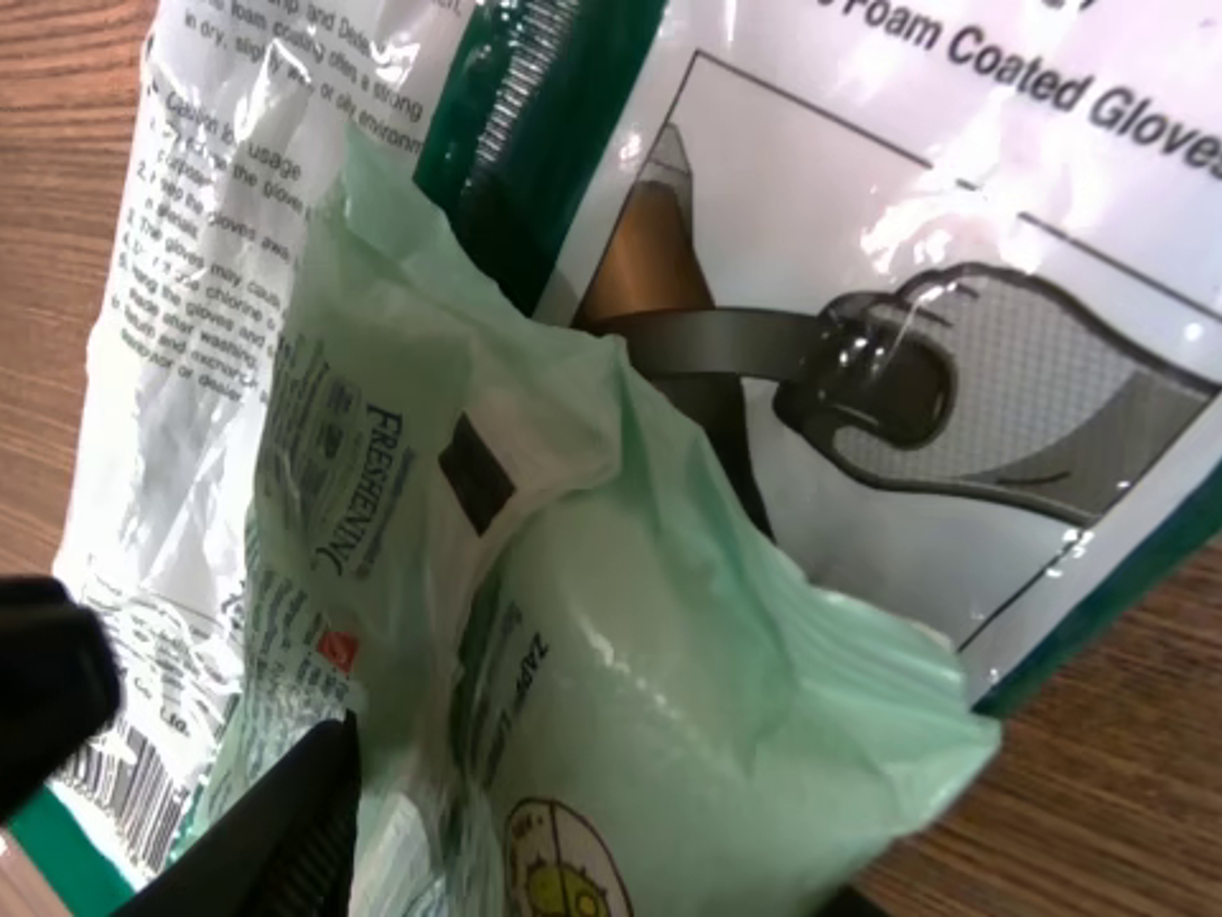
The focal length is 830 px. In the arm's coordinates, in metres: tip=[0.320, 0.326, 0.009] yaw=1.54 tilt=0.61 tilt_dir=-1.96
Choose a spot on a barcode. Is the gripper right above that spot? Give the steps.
Barcode: pixel (131, 788)
Going straight down, the gripper lands at: (501, 759)
Offset right in the picture ≈ -0.109 m
Offset up in the picture ≈ -0.055 m
Picture right, in the arm's axes = (cos(yaw), sin(yaw)) = (cos(1.54), sin(1.54)) = (0.031, 1.000)
Picture up, in the arm's axes = (-sin(yaw), cos(yaw)) = (-1.000, 0.031)
Move = offset right · picture right + offset up · picture up = -0.109 · (0.031, 1.000) + (-0.055) · (-1.000, 0.031) = (0.052, -0.111) m
Target = tip + move = (0.320, 0.326) + (0.052, -0.111) = (0.372, 0.215) m
Length of the move = √(0.052² + (-0.111)²) = 0.123 m
Lined up (within 0.02 m)? 0.123 ≥ 0.02, so no
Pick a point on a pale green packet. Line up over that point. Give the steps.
Pale green packet: pixel (655, 747)
Going straight down, the gripper lands at: (501, 759)
Offset right in the picture ≈ 0.023 m
Offset up in the picture ≈ 0.018 m
Picture right, in the arm's axes = (cos(yaw), sin(yaw)) = (cos(1.54), sin(1.54)) = (0.031, 1.000)
Picture up, in the arm's axes = (-sin(yaw), cos(yaw)) = (-1.000, 0.031)
Move = offset right · picture right + offset up · picture up = 0.023 · (0.031, 1.000) + 0.018 · (-1.000, 0.031) = (-0.017, 0.024) m
Target = tip + move = (0.320, 0.326) + (-0.017, 0.024) = (0.303, 0.350) m
Length of the move = √((-0.017)² + 0.024²) = 0.029 m
Lined up before the move (within 0.02 m)? 0.029 ≥ 0.02, so no
